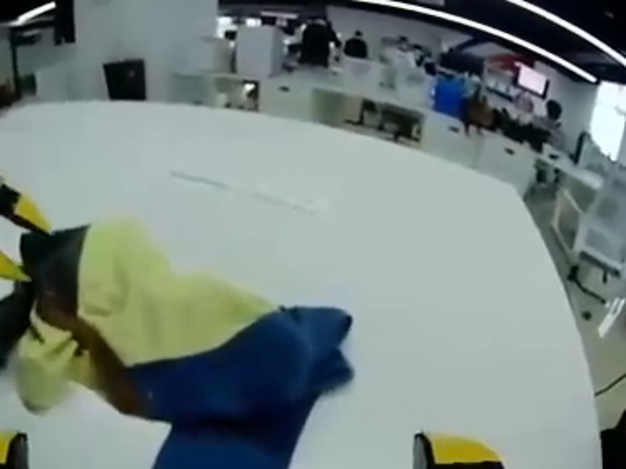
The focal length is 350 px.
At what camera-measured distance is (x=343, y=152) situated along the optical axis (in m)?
0.86

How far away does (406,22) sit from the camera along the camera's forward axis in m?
6.60

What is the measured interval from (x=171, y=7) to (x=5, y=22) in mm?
4977

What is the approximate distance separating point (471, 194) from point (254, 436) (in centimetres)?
75.2

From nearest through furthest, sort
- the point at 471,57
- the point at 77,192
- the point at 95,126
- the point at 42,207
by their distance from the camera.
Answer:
the point at 42,207 → the point at 77,192 → the point at 95,126 → the point at 471,57

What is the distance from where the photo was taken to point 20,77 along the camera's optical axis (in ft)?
15.37

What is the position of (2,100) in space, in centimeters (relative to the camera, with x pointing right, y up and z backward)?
(-561.2, 293.8, -452.7)

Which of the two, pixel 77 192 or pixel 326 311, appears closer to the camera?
pixel 326 311

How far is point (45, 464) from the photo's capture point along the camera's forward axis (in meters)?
0.15

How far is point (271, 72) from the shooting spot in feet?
8.00

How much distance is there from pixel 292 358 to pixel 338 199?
40.0cm

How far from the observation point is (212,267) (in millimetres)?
385

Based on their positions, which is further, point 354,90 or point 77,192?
point 354,90

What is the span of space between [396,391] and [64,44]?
405.7cm

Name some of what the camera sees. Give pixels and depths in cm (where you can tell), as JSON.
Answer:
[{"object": "chair", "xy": [618, 234]}, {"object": "white table", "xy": [443, 297], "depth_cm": 41.3}]

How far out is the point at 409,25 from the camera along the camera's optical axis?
21.693 ft

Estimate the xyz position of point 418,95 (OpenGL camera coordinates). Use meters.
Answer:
(0.763, 0.949, -2.247)

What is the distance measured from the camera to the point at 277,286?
1.237ft
